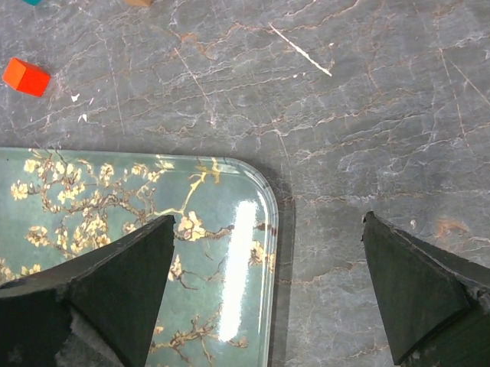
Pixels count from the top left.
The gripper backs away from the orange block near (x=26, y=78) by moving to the right.
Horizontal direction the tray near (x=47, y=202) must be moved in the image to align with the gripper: right.
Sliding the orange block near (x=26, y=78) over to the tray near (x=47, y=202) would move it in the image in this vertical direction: down.
